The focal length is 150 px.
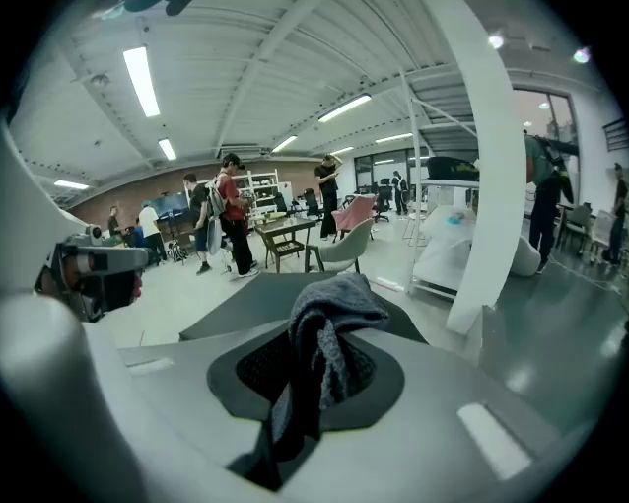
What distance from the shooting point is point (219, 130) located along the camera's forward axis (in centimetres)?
254.2

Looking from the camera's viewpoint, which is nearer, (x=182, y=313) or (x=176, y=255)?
(x=182, y=313)

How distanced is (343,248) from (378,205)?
3407 millimetres

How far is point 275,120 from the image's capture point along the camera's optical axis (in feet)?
9.207

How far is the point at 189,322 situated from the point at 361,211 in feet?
8.845

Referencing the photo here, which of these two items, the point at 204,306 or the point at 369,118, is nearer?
the point at 204,306

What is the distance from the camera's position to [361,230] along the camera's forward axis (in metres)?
0.913

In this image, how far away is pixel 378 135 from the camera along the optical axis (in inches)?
147.89

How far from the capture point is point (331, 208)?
9.618 ft

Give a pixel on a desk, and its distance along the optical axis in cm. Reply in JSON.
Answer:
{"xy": [283, 230], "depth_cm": 151.2}

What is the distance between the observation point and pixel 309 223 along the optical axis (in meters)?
1.642

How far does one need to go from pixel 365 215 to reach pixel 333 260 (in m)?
1.628

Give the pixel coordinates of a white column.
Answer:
(482, 186)

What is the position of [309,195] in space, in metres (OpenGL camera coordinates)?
(-0.163, 1.680, -4.337)

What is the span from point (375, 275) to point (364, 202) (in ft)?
3.763

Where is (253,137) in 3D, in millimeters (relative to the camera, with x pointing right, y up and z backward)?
(-1718, 3227, -3448)

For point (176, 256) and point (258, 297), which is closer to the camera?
point (258, 297)

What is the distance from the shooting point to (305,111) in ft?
8.510

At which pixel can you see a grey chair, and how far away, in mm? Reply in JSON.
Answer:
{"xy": [349, 247], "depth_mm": 951}

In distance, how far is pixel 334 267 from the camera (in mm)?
1078
